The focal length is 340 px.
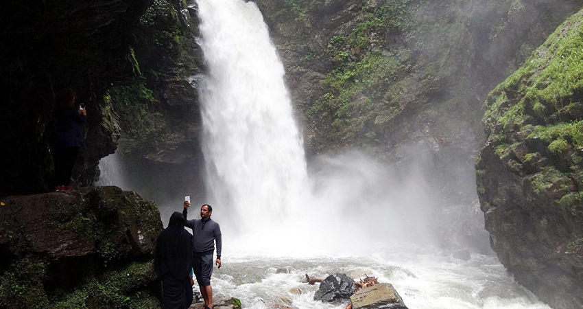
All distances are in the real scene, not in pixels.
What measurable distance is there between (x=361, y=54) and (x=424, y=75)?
4531mm

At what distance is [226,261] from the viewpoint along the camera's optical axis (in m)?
11.8

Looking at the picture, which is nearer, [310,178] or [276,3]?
[310,178]

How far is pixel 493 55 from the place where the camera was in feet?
46.8

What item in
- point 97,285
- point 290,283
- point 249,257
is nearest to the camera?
point 97,285

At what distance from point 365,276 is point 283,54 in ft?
53.2

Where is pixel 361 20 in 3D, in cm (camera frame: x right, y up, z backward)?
(445, 849, -2153)

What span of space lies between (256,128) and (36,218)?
15397mm

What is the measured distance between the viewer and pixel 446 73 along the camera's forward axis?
17.2 m

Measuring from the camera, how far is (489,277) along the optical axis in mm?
10180

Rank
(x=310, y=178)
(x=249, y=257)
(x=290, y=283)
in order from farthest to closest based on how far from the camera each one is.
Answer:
(x=310, y=178) > (x=249, y=257) > (x=290, y=283)

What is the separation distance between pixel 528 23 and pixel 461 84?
4832 millimetres

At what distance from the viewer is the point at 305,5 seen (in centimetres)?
2300

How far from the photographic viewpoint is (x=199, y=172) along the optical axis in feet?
64.2

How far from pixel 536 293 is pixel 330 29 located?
18.5 metres

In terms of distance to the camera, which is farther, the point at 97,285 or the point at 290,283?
the point at 290,283

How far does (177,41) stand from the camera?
1709cm

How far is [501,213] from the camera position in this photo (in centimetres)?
939

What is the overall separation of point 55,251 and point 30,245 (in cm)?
25

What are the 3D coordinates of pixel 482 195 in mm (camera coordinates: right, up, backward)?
(5735, -1225, -10211)

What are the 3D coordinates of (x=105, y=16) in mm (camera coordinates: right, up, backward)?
(-3066, 2284, -5621)

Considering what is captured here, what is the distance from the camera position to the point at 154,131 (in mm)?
16859

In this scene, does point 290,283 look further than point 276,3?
No
